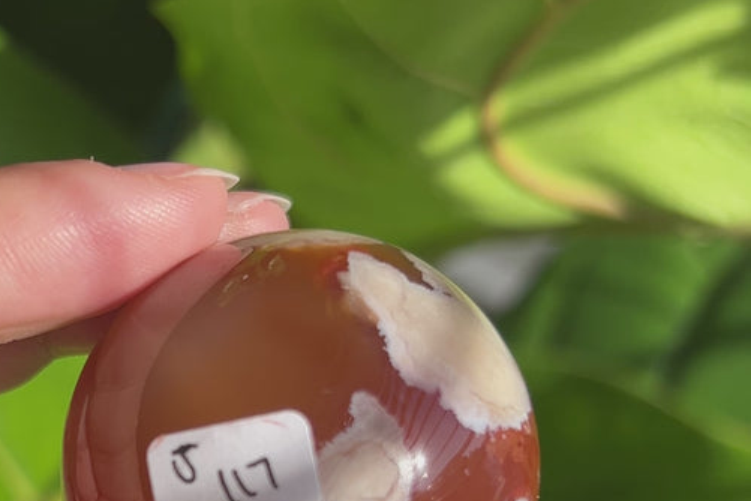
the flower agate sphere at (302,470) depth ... 0.246 meters.
